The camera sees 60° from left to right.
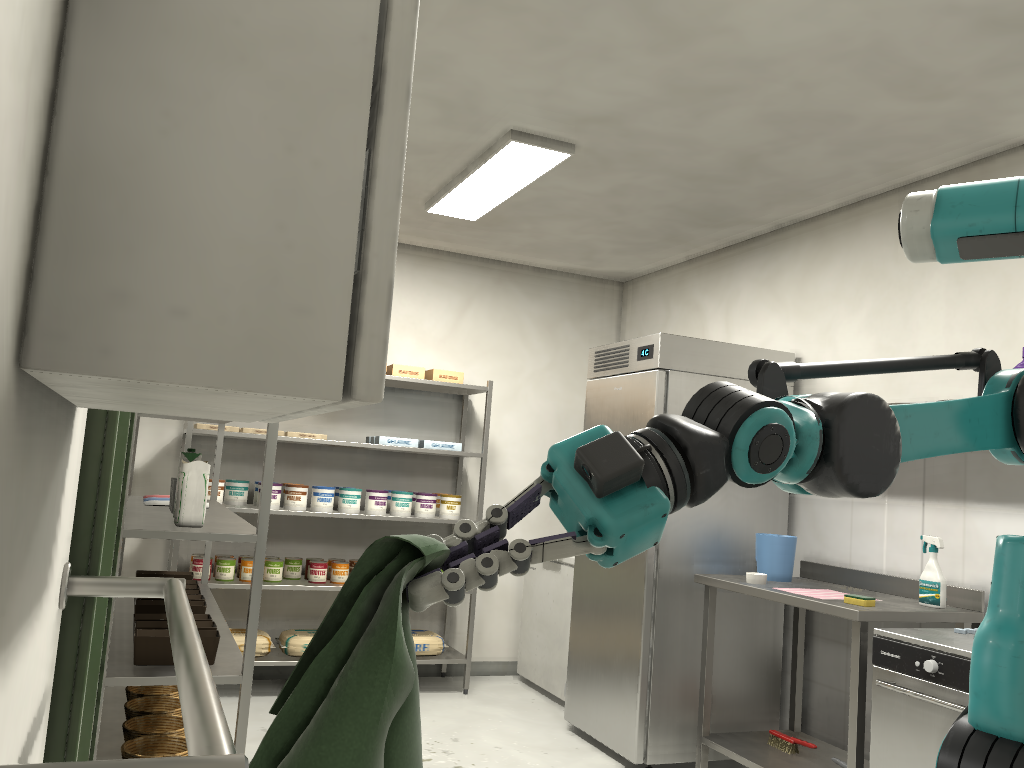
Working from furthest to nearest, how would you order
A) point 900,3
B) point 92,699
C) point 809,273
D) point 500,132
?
1. point 809,273
2. point 500,132
3. point 900,3
4. point 92,699

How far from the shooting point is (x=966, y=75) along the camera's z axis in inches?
114.52

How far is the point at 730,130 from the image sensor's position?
349.3 centimetres

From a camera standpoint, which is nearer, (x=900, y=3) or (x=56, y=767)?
(x=56, y=767)

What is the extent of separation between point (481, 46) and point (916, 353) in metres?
2.25

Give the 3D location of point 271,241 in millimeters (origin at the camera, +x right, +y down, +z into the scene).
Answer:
(-107, -64, 393)

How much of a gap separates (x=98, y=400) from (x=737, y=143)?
11.259 feet

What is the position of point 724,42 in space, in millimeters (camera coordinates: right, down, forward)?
(679, -1091, 2815)

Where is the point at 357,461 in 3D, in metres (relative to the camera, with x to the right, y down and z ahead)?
(-0.949, 0.476, 5.415)

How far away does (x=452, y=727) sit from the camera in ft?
14.56

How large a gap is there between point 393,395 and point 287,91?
5.17m

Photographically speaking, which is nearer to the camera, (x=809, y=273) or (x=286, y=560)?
(x=809, y=273)

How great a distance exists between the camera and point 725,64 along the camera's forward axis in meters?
2.96

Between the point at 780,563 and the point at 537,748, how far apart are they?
145.1 cm

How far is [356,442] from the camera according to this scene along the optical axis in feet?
16.30

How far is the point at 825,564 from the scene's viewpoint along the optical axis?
4098 millimetres

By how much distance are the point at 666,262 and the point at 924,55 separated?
9.300 feet

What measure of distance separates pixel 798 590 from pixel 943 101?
1.94 m

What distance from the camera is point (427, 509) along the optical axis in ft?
16.96

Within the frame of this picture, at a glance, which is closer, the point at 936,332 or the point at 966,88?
the point at 966,88

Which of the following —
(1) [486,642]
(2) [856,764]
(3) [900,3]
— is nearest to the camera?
(3) [900,3]

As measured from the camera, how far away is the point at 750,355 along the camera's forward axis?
14.211 feet

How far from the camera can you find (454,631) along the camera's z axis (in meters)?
5.58
